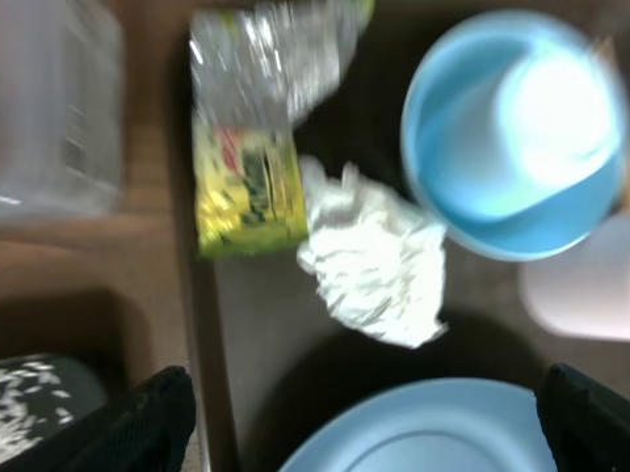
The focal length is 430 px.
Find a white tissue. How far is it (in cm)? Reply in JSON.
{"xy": [373, 251], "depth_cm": 20.7}
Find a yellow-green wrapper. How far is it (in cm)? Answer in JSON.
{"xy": [250, 192], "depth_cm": 22.5}
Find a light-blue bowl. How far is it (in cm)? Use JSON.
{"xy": [481, 46], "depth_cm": 21.7}
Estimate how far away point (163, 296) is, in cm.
22.5
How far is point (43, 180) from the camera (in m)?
0.151
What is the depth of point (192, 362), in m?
0.225
